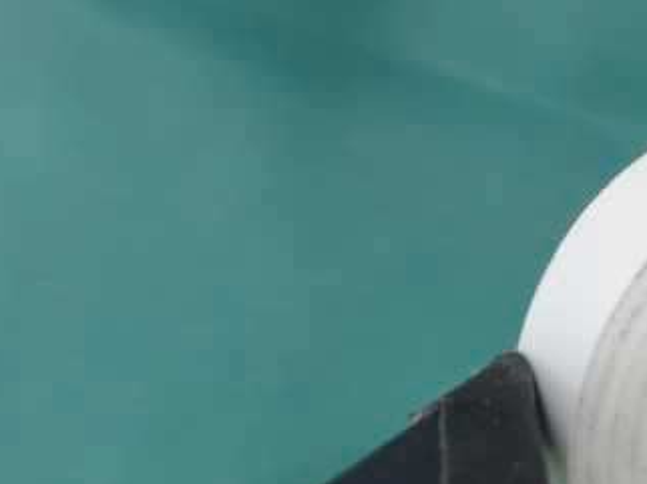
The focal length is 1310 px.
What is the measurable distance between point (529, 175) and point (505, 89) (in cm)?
1.8

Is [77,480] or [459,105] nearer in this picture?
[77,480]

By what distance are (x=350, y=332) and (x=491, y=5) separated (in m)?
0.075

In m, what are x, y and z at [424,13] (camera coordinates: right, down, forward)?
(0.020, -0.045, 0.263)

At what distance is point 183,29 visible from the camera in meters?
0.252

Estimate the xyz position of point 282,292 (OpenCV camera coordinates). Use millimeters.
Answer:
(-8, 9, 243)

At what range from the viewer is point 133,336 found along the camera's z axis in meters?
0.235

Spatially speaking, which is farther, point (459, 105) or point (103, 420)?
point (459, 105)

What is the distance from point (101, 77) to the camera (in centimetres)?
24.7

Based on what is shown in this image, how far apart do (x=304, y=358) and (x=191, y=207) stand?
0.114 ft

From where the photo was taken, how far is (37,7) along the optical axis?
248 millimetres

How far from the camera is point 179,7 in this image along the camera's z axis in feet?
0.831

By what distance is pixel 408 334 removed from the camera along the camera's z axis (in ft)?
0.804

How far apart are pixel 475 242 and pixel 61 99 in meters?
0.082

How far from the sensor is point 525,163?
0.259m

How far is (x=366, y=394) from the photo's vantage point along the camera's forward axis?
24.0cm

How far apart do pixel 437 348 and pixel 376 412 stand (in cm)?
1.7

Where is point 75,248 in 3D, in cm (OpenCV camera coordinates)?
(-4.5, 0.1, 23.7)

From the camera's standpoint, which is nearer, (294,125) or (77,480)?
(77,480)

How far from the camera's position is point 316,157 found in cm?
25.1

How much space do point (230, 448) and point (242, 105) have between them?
65 millimetres
